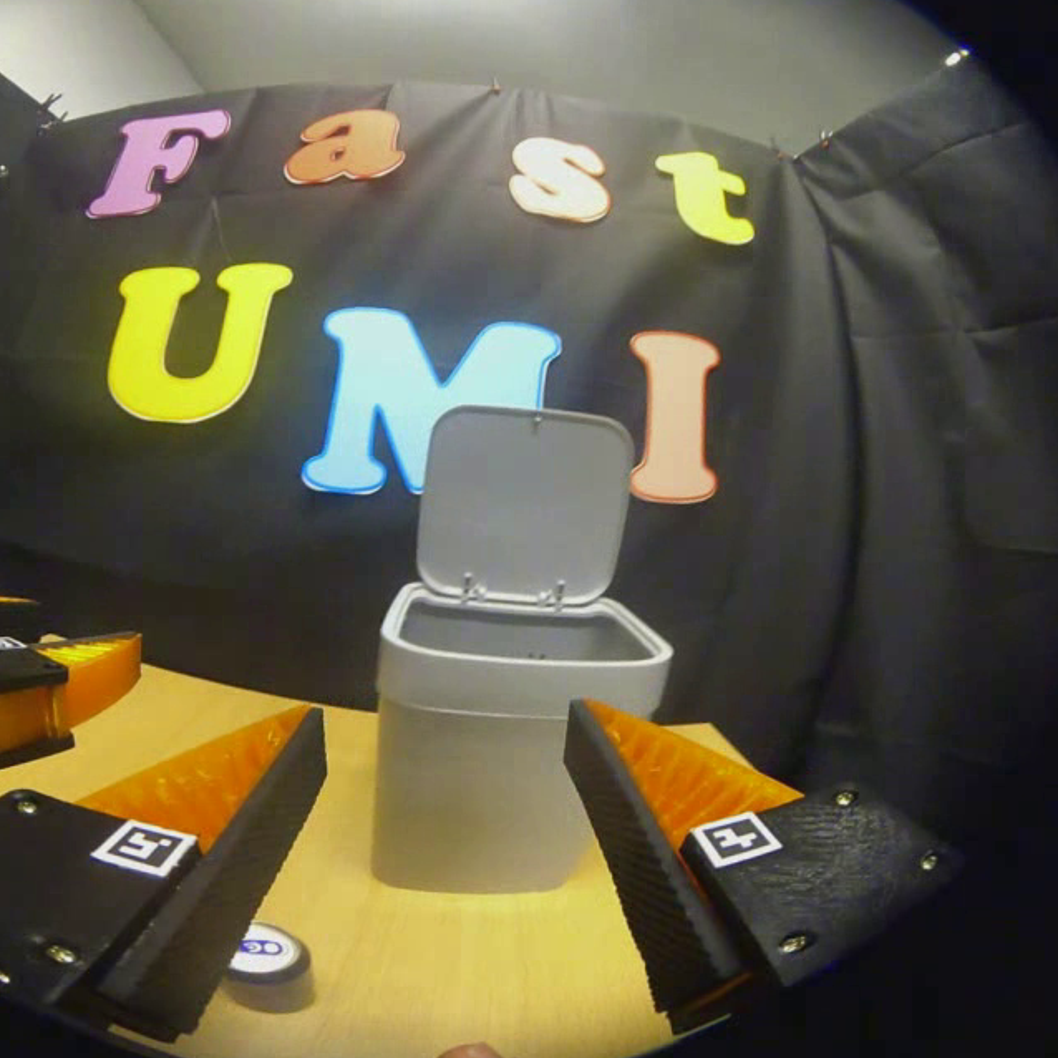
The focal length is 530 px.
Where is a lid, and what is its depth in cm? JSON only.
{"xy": [523, 504], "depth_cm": 50.4}
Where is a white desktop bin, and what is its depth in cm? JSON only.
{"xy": [508, 640], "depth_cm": 51.0}
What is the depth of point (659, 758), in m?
0.103
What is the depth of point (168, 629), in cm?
69.9
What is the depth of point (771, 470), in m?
0.771
